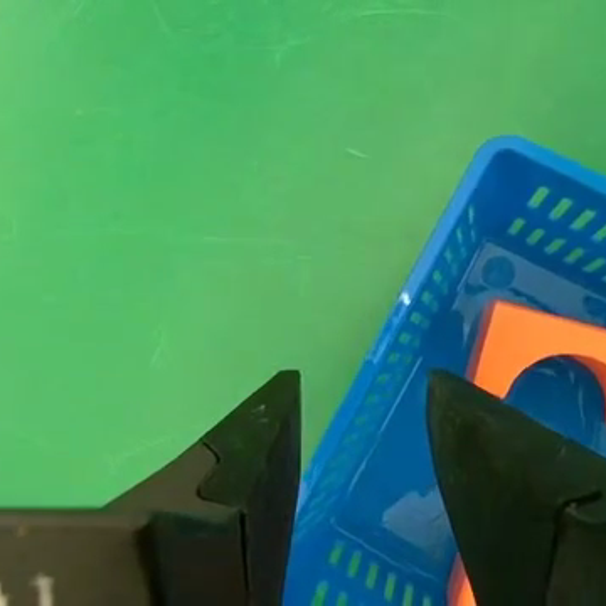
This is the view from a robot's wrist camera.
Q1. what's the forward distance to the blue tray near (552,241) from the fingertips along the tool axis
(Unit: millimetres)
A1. 77 mm.

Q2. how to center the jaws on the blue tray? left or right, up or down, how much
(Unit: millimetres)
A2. Right 66 mm; up 16 mm.

